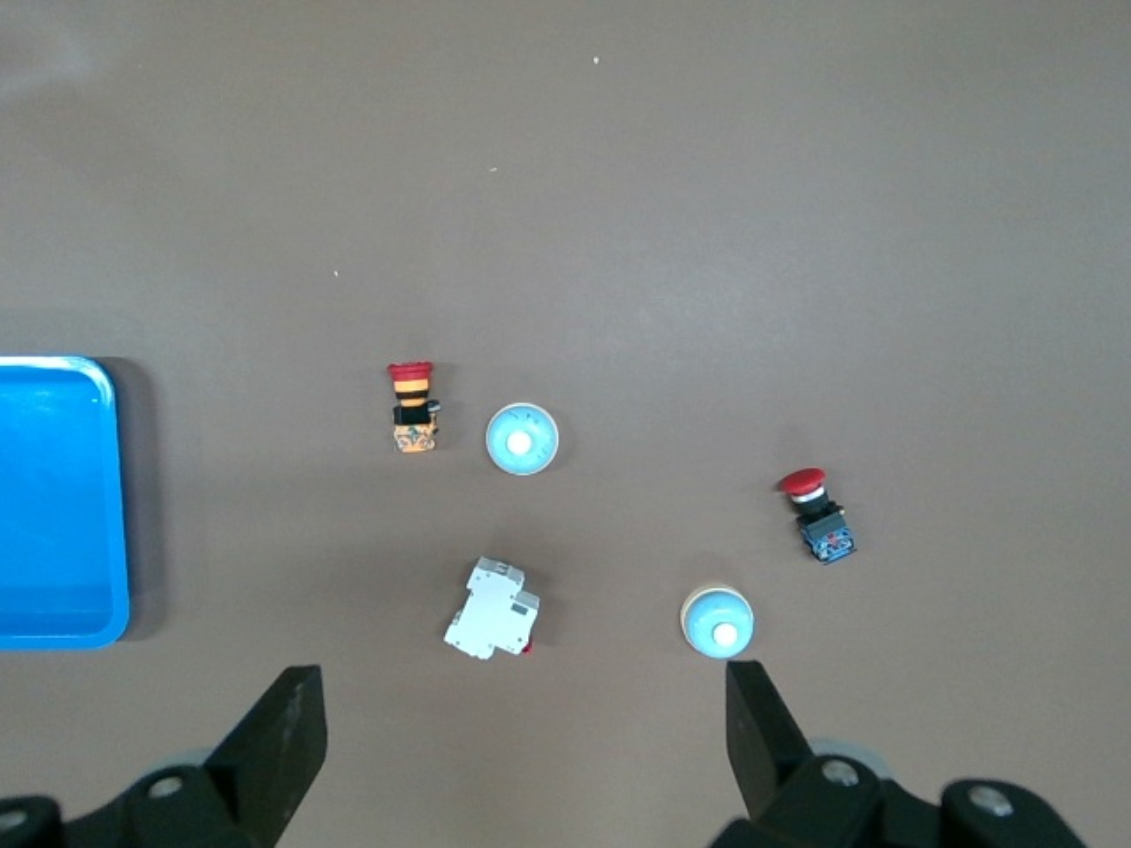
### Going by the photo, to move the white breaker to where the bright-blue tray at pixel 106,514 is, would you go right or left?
Left

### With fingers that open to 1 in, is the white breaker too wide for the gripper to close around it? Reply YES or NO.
YES

